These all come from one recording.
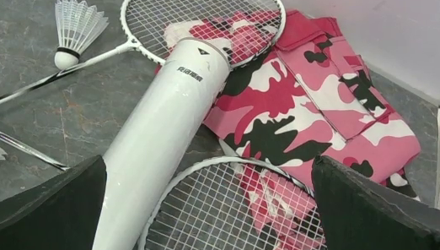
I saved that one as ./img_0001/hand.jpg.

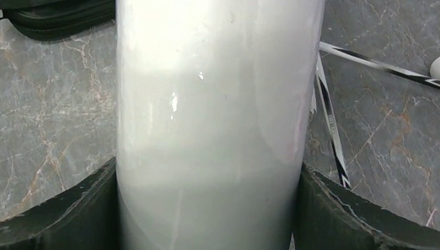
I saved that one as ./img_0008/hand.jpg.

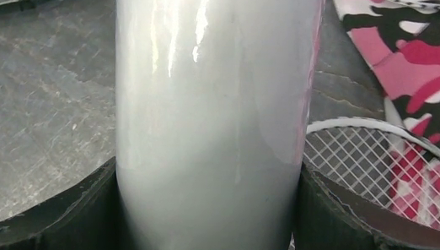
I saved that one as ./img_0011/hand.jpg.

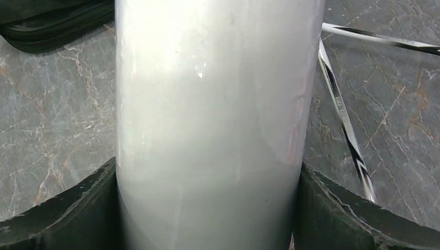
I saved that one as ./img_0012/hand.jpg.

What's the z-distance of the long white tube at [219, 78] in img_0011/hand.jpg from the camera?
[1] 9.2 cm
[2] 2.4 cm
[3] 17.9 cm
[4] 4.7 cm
[1]
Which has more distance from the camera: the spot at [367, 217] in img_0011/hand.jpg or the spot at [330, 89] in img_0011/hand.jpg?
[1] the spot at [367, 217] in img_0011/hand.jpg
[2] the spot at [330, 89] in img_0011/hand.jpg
[2]
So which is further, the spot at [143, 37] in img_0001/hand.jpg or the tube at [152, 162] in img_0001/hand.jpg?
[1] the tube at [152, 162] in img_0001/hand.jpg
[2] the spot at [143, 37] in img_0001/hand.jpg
[2]
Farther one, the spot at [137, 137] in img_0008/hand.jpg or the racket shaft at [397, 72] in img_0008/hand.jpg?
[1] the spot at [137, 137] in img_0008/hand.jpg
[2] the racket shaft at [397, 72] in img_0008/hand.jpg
[2]
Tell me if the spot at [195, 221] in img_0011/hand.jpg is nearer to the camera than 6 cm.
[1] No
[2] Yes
[1]
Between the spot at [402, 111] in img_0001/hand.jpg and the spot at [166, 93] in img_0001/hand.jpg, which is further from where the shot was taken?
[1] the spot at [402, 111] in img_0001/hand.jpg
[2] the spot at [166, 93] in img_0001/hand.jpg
[1]
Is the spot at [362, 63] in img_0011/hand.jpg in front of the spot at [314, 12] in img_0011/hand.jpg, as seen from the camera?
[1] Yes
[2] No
[2]
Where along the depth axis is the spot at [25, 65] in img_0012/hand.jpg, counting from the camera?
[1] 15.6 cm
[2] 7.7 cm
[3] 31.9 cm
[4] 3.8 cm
[3]
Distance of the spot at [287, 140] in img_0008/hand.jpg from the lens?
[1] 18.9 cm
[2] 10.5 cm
[2]
